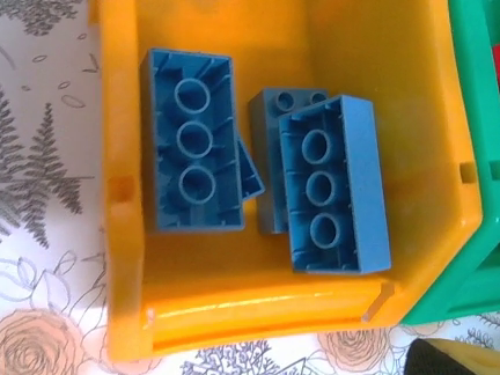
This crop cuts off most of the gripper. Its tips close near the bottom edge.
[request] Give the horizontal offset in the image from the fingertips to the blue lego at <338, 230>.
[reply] 5.2 cm right
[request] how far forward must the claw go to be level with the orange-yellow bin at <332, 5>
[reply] 15.4 cm
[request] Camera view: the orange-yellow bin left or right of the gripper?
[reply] Right
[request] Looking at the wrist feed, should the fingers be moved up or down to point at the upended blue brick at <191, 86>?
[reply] Up
